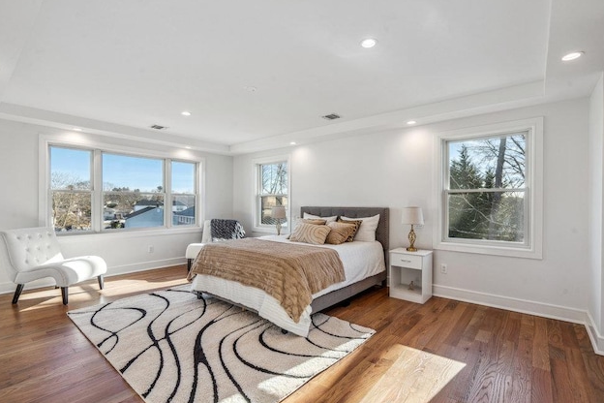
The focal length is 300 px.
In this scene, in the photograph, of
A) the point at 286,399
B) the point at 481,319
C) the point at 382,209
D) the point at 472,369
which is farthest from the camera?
the point at 382,209

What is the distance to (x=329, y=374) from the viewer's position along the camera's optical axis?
7.23 feet

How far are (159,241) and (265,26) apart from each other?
473 centimetres

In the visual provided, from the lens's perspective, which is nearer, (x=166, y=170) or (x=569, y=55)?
(x=569, y=55)

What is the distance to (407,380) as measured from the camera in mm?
2143

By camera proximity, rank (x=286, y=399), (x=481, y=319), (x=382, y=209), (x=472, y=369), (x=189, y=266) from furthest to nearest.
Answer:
(x=189, y=266)
(x=382, y=209)
(x=481, y=319)
(x=472, y=369)
(x=286, y=399)

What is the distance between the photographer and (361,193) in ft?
15.7

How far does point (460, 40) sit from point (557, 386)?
2545 mm

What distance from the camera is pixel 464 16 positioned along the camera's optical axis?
2.01m

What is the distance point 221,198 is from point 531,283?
554 centimetres

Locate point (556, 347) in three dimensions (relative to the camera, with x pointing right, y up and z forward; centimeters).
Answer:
(218, -125, 262)

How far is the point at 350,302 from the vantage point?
12.3 ft

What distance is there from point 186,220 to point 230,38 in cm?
466

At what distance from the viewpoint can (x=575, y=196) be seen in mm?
3162

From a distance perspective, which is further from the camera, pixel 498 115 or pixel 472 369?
pixel 498 115

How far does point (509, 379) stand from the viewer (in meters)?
2.17

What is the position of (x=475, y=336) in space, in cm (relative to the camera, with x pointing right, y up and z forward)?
(161, -126, 284)

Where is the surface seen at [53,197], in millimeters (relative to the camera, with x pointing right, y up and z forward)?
(-3751, 65, 4584)

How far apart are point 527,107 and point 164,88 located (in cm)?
401

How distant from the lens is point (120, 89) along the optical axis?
3294 millimetres

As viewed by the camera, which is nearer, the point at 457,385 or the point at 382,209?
the point at 457,385

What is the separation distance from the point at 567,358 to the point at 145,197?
6.10m

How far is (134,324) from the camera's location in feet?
9.91
